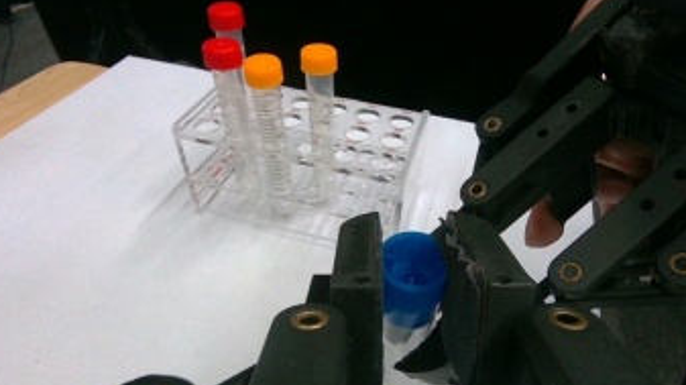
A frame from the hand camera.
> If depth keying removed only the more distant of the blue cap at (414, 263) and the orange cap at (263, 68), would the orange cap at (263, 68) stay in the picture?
no
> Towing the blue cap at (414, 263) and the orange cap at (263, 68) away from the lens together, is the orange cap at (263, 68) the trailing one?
no
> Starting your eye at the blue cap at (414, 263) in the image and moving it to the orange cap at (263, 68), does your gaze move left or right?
left
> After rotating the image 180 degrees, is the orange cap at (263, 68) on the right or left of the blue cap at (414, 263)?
right
